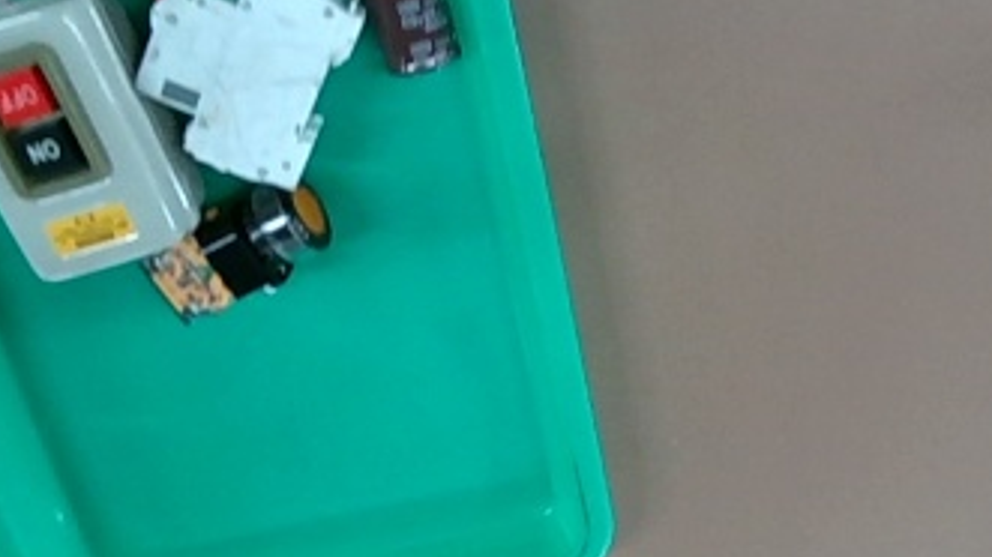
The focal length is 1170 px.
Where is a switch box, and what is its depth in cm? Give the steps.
Pixel: (91, 181)
Edges: (4, 4), (127, 261)
Apparent size = sqrt((127 - 4)^2 + (261 - 4)^2) = 285 px
Real size: about 9.9 cm
Distance = focal length * real size / apparent size = 1170 * 9.9 / 285 = 40.6 cm
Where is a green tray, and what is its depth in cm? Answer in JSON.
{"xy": [358, 450], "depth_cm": 53.1}
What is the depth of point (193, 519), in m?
0.533
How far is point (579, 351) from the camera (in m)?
0.499
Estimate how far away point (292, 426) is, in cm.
52.1
